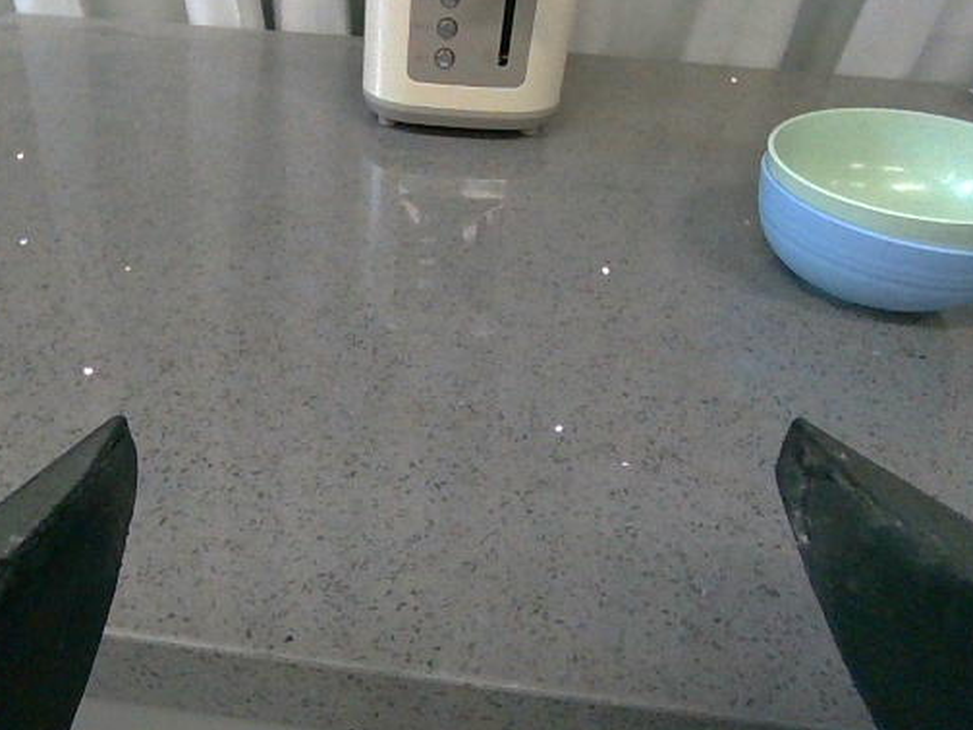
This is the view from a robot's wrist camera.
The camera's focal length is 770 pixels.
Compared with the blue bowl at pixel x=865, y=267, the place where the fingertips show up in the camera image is lower.
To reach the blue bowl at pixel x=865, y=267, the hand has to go right.
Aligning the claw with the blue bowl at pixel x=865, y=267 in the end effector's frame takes 22.3 centimeters right and 10.5 centimeters down.
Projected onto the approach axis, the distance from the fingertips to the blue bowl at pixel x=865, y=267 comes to 24.0 centimeters.
